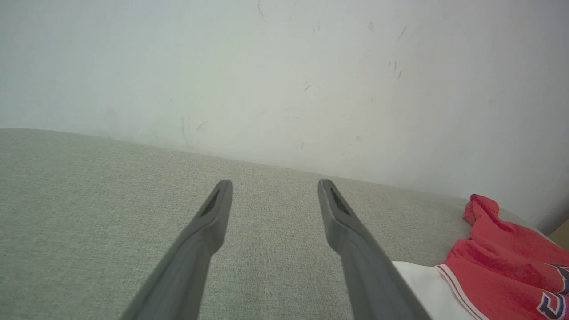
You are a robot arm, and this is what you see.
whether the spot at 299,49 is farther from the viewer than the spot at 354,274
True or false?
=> true
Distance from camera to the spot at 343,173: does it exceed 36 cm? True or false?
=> true
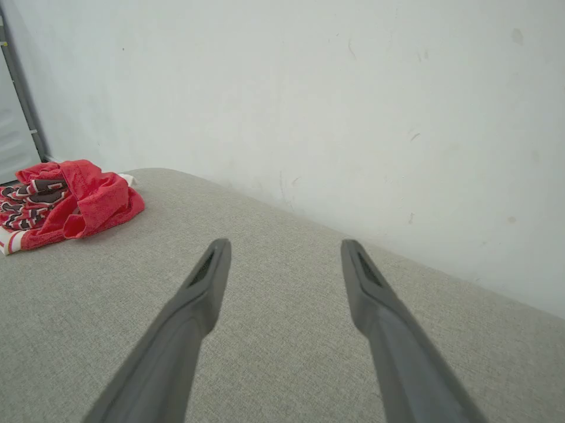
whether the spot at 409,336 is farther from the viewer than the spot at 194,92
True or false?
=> false
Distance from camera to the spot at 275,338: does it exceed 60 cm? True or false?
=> false
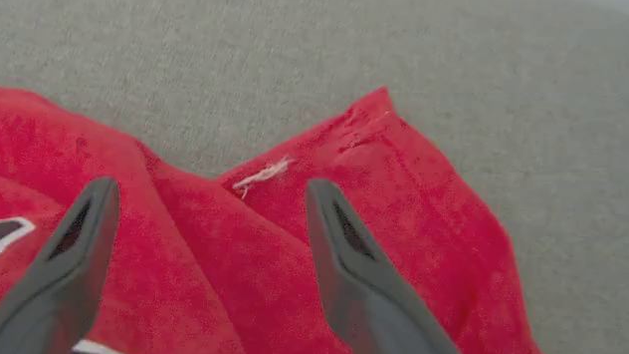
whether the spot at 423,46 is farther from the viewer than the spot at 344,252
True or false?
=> true
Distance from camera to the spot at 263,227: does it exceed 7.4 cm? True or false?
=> true
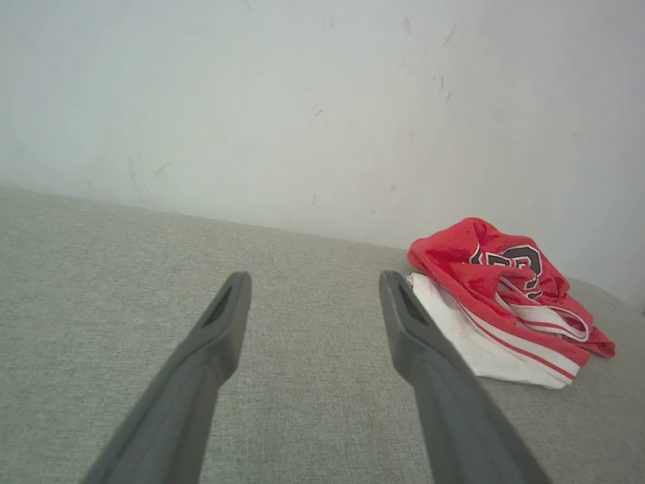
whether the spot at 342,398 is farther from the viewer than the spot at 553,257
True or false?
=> false
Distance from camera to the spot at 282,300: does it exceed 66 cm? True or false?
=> false
